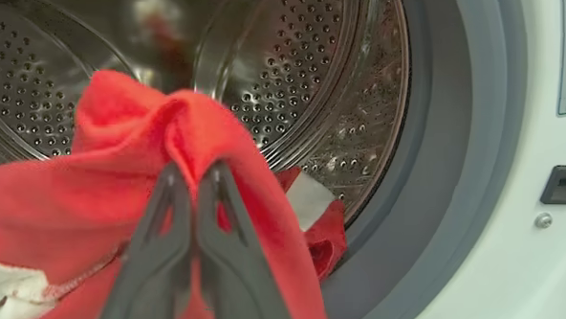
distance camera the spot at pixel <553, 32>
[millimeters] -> Estimated at 202 mm.
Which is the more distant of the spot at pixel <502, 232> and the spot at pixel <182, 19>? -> The spot at pixel <182, 19> is the more distant one.
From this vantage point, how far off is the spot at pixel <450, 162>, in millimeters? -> I'd estimate 230 mm.
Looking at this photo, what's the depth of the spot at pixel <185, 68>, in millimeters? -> 464 mm or so.
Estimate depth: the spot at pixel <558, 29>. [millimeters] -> It's about 202 mm away.
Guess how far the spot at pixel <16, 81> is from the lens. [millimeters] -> Roughly 393 mm from the viewpoint.
